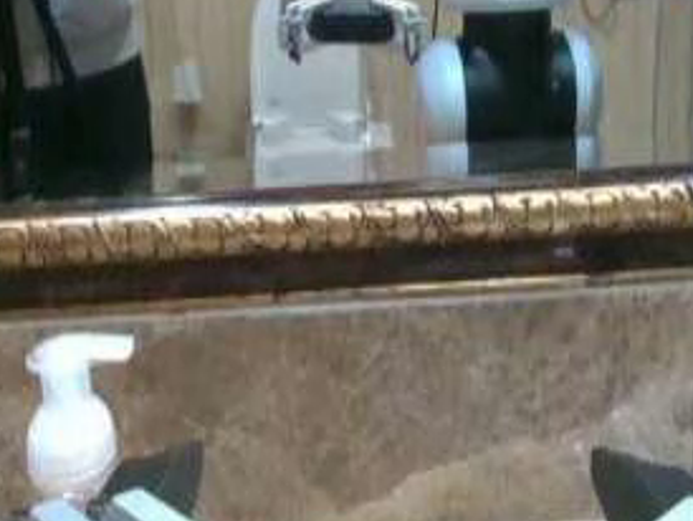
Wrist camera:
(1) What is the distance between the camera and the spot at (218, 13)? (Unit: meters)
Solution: That's 2.501 m.
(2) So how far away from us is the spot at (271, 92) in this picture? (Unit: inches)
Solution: The spot at (271, 92) sits about 87.9 in away.
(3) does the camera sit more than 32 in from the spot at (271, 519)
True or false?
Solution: false
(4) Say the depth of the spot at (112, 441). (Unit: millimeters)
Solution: It's 375 mm away.
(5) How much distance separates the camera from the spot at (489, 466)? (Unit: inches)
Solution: About 18.5 in.
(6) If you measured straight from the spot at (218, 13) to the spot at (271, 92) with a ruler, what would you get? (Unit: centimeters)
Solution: They're about 39.9 cm apart.
